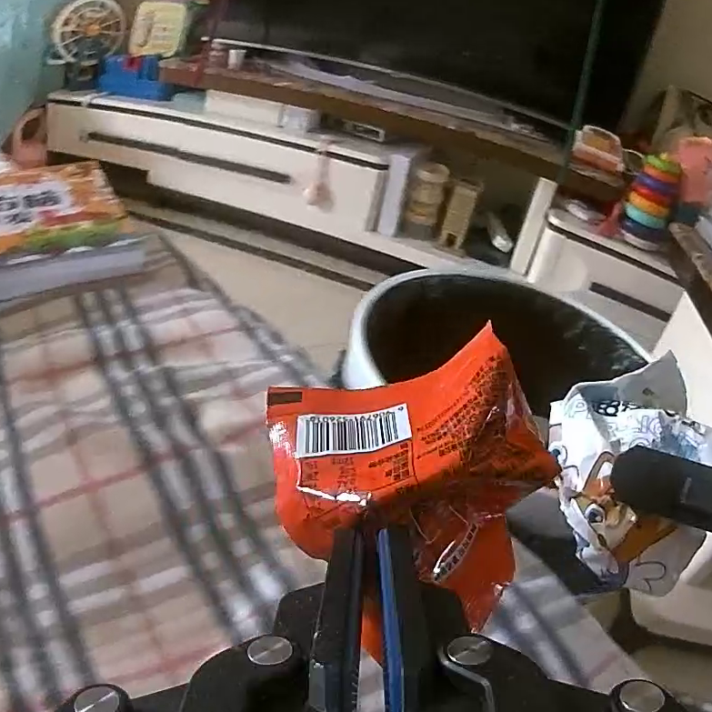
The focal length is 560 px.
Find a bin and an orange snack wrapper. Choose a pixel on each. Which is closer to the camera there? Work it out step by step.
Bin: pixel (368, 331), depth ≈ 29.4 cm
Orange snack wrapper: pixel (405, 445), depth ≈ 12.7 cm
Compare the depths: 12.7 < 29.4
Closer: orange snack wrapper
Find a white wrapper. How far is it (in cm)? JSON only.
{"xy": [656, 416], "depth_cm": 17.0}
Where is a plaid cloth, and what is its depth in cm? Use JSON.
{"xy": [27, 486], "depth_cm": 19.1}
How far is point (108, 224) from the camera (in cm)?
32.4
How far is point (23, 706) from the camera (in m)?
0.131
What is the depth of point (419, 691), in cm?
7.2
